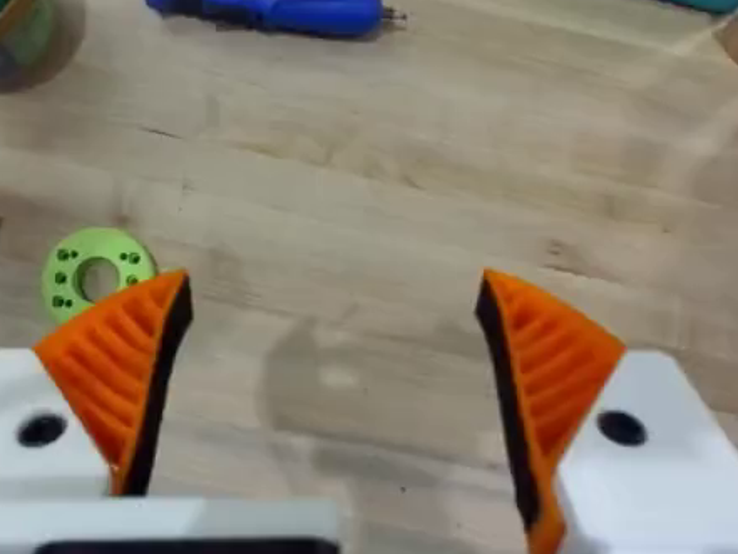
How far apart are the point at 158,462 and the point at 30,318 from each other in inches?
6.75

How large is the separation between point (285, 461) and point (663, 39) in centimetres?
57.1

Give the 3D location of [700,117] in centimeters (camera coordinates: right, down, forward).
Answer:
(33.6, -16.3, 65.2)

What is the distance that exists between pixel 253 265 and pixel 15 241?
21.6 centimetres

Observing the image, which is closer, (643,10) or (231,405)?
(231,405)

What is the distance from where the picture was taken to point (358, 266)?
1.883ft

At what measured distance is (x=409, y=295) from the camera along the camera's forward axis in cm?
57.8

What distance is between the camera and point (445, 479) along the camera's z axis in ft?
1.840

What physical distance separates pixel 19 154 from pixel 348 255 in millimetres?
320

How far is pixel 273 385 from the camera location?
0.548 m

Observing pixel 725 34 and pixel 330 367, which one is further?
pixel 725 34

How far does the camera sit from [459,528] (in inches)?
21.94

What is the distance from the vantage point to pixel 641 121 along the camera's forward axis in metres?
0.641

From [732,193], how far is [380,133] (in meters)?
0.359

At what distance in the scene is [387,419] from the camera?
1.836 ft

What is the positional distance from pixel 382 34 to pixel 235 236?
0.828 feet

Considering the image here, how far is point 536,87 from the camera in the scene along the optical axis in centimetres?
62.8

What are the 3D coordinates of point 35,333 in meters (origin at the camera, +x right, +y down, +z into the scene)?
(-0.297, 0.051, 0.524)

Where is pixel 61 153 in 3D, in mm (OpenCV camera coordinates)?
(-287, -116, 546)

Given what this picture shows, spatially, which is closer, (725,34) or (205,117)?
(205,117)

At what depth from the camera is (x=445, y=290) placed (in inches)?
22.99
